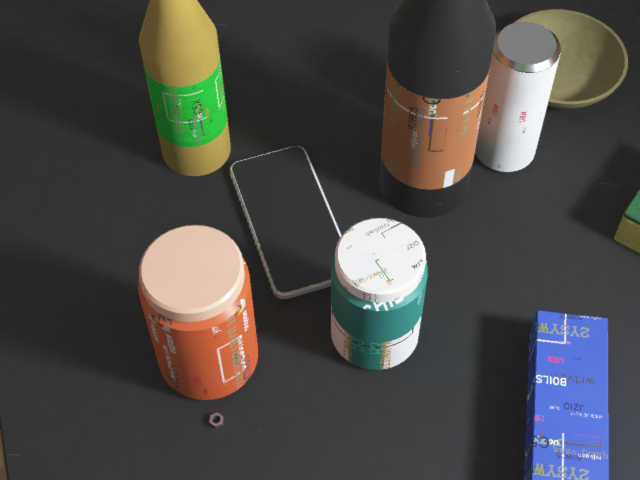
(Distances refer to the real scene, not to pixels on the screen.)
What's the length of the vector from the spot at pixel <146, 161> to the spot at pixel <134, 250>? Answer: 9 centimetres.
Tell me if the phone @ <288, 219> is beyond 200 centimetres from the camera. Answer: No.
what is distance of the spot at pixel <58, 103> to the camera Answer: 98 centimetres.
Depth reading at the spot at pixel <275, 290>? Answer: 86 centimetres.
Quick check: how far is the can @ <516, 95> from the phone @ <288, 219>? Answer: 21 centimetres.
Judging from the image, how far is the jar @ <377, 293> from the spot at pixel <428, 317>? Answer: 13 centimetres.
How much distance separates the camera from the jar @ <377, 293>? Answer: 74 centimetres.
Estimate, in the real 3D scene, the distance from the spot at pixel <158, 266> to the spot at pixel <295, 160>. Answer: 24 centimetres.
